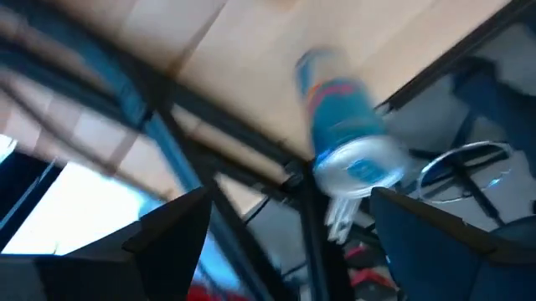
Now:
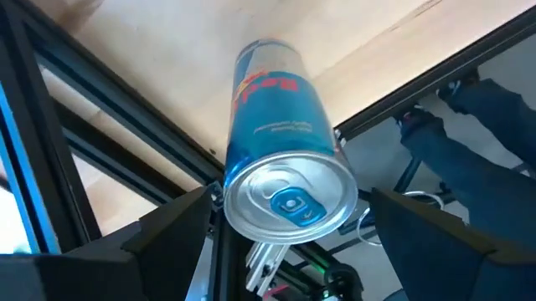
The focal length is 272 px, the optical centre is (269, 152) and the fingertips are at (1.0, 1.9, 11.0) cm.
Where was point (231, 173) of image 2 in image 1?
[321, 158]
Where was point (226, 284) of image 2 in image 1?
[316, 238]
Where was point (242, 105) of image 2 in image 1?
[316, 111]
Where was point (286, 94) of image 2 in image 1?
[346, 96]
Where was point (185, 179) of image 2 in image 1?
[263, 165]
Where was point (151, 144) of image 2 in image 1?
[233, 141]
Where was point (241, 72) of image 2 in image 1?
[304, 80]
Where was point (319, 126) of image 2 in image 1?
[374, 116]
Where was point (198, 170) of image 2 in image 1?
[276, 157]
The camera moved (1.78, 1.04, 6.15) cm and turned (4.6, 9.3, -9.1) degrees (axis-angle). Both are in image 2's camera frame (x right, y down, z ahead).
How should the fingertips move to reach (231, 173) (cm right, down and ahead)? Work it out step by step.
Match in image 1: (321, 158)
Lens distortion: small
Without the rotation = (321, 158) rotated by (-4.6, -9.3, 9.1) degrees = (273, 184)
Parallax in x = 273 - 231 = 42 px
Pixels from centre = 273 - 269 = 4 px
Depth = (focal length × move right - pixels from centre × move ahead) / parallax = (272 × 1.78 - 4 × 6.15) / 42 = (484.16 - 24.6) / 42 = 459.56 / 42 = 10.9 cm
Right of the camera = (x - centre x) × depth / focal length = (231 - 269) × 10.9 / 272 = -1.5 cm
Down from the camera = (y - centre y) × depth / focal length = (173 - 152) × 10.9 / 272 = 0.8 cm
From the fingertips = (right, down, depth) - fingertips = (-1.5, 0.8, 10.9) - (1.0, 1.9, 11.0) = (-2.5, -1.1, -0.1) cm
Is that point where the fingertips would close? maybe
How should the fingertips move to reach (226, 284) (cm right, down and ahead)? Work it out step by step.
Match in image 1: (316, 238)
Lens distortion: small
Without the rotation = (316, 238) rotated by (-4.6, -9.3, 9.1) degrees = (256, 265)
Parallax in x = 256 - 226 = 30 px
Pixels from centre = 256 - 269 = -13 px
Depth = (focal length × move right - pixels from centre × move ahead) / parallax = (272 × 1.78 - (-13) × 6.15) / 30 = (484.16 - (-79.95)) / 30 = 564.11 / 30 = 18.8 cm
Right of the camera = (x - centre x) × depth / focal length = (226 - 269) × 18.8 / 272 = -3.0 cm
Down from the camera = (y - centre y) × depth / focal length = (284 - 152) × 18.8 / 272 = 9.1 cm
From the fingertips = (right, down, depth) - fingertips = (-3.0, 9.1, 18.8) - (1.0, 1.9, 11.0) = (-4.0, 7.2, 7.8) cm
Is that point where the fingertips would close? no
